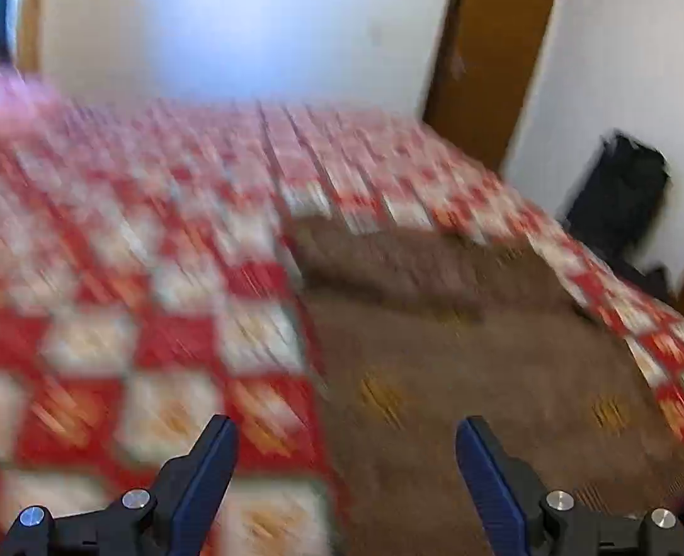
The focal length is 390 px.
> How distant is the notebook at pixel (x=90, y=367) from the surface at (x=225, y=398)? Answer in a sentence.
This photo doesn't show any notebook.
> Depth reading at the surface at (x=336, y=65)? Answer in a sentence.
It's 195.4 cm away.
> Point to the brown garment, then give the depth in cm.
(x=474, y=364), 35.5 cm
> how far is the surface at (x=489, y=555) from the red-and-white checked bedspread at pixel (x=89, y=326) in real life
Tell me briefly.
About 38.9 cm, straight-line.
